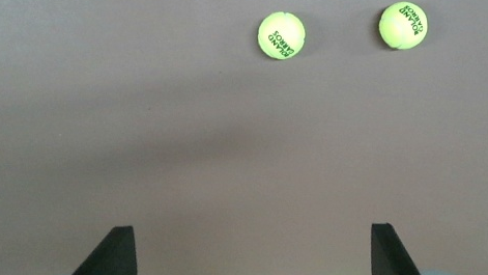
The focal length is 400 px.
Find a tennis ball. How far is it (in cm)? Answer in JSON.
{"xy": [281, 36], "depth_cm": 56.2}
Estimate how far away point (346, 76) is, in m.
0.637
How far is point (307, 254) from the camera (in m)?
0.695
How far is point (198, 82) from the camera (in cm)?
63.6
